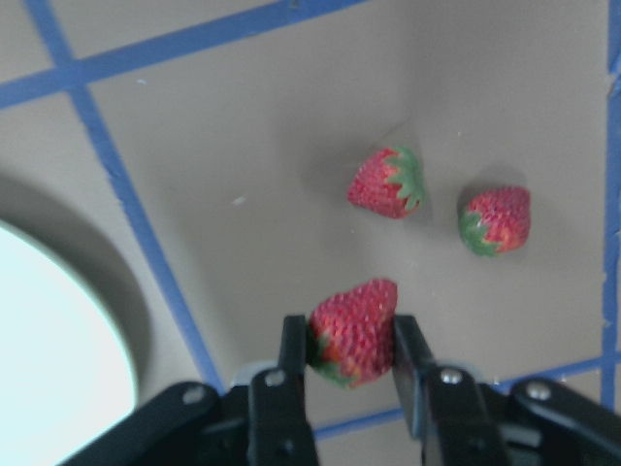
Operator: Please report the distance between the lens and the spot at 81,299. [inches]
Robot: 8.6 inches
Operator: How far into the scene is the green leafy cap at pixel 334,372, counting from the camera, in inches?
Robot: 5.7 inches
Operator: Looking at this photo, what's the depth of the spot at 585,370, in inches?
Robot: 11.3 inches
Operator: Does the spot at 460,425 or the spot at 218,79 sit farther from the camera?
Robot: The spot at 218,79
